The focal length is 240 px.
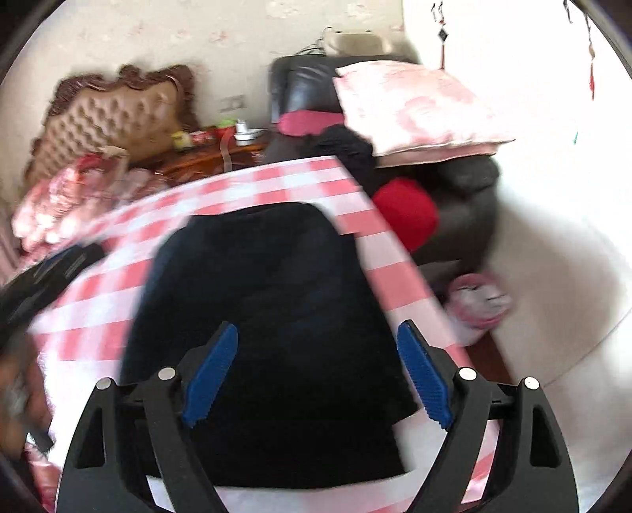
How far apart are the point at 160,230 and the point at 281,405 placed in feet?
1.220

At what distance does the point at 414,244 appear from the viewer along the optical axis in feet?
2.198

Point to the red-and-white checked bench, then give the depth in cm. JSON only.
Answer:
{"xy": [119, 284], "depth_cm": 27.5}

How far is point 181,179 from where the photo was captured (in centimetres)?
104.2

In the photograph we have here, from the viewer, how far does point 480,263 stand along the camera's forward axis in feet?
2.828

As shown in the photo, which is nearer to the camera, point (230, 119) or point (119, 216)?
point (119, 216)

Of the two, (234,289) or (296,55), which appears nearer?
(234,289)

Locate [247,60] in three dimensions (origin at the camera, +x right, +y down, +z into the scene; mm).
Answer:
(-423, -1199, 1026)

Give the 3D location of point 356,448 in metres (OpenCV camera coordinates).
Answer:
(0.024, 0.117, 0.118)

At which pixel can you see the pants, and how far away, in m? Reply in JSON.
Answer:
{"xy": [269, 300], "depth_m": 0.197}

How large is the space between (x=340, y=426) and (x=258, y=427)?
0.053m

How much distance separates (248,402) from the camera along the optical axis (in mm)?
137

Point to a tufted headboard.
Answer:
[115, 115]

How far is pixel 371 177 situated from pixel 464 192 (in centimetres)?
37.2

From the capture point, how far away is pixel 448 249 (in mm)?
775

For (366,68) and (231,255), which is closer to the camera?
(231,255)

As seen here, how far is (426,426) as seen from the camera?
0.147m

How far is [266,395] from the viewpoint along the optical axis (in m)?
0.141

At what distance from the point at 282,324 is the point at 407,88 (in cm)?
83.1

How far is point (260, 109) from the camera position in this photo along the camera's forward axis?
125.6 centimetres
